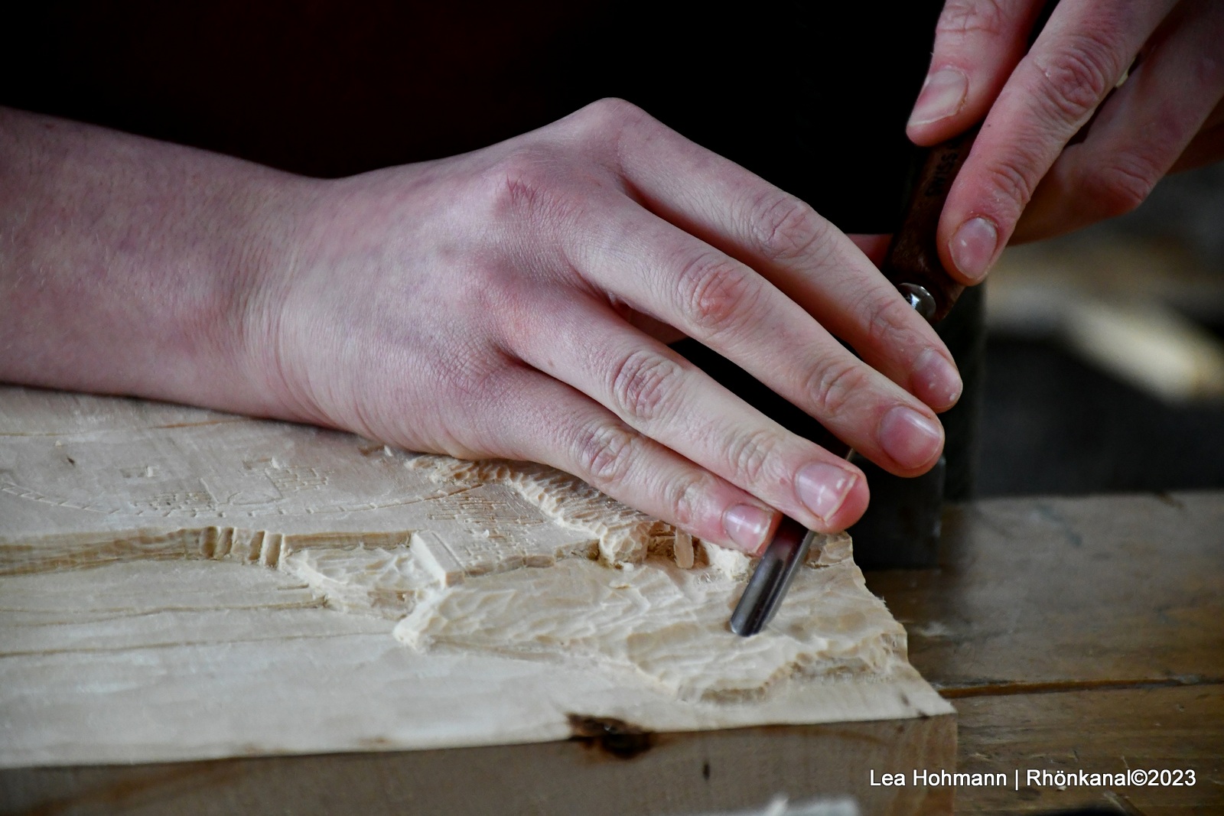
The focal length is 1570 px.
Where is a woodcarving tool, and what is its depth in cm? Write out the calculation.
Position in the image: (926, 300)
Opposite edges: (750, 634), (973, 128)
Size in the image = sqrt((973 - 750)^2 + (634 - 128)^2) = 553 px
Real size ≈ 12.5 cm
Distance = focal length * real size / size in the image = 1570 * 12.5 / 553 = 35.5 cm
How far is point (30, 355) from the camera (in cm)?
38.1
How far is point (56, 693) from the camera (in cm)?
28.1
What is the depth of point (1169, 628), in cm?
36.6
